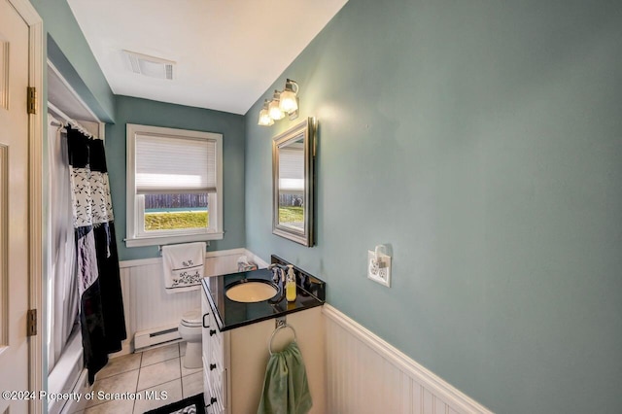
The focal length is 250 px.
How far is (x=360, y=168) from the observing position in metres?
1.17

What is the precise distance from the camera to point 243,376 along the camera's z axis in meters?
1.21

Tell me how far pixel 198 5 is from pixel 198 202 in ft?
6.05

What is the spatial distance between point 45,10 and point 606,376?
81.1 inches

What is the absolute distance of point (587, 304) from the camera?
54cm

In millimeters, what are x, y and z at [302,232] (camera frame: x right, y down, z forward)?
(-52, 161, 1562)

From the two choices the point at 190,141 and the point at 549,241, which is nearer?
the point at 549,241

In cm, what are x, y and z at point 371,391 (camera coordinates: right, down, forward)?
(27, 81, 109)

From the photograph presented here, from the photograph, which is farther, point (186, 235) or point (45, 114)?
point (186, 235)

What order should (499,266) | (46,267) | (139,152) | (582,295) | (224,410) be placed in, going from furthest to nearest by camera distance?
(139,152) > (224,410) > (46,267) > (499,266) > (582,295)

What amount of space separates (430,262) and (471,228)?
0.19 m

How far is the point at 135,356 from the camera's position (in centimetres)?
231

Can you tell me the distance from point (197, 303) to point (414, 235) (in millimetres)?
2499

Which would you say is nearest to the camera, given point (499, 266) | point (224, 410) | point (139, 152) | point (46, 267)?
point (499, 266)

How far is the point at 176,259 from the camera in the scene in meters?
2.46

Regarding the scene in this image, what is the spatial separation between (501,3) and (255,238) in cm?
233

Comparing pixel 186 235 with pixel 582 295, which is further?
pixel 186 235

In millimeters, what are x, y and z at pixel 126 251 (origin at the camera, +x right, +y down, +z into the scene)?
(-1748, 420, 2369)

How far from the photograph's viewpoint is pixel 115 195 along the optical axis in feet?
7.58

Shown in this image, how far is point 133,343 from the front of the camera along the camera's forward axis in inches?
92.5

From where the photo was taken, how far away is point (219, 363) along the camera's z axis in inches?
49.1

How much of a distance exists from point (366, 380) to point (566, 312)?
834 mm

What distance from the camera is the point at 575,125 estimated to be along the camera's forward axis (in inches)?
21.7
